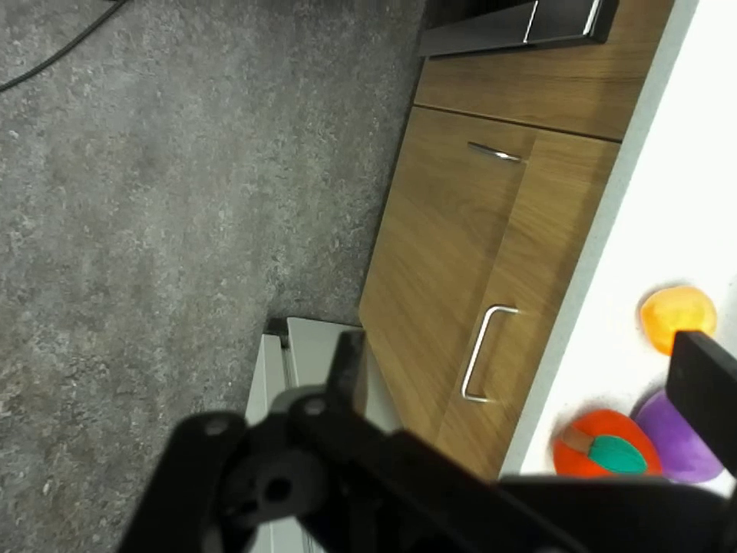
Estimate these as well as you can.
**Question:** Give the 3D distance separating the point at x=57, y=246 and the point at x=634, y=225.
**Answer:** 1148 mm.

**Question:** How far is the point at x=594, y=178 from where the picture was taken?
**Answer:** 458 mm.

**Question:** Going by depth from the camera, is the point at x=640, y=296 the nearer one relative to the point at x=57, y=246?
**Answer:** Yes.

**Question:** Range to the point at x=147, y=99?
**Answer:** 1125 mm.

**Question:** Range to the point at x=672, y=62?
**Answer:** 389 mm.

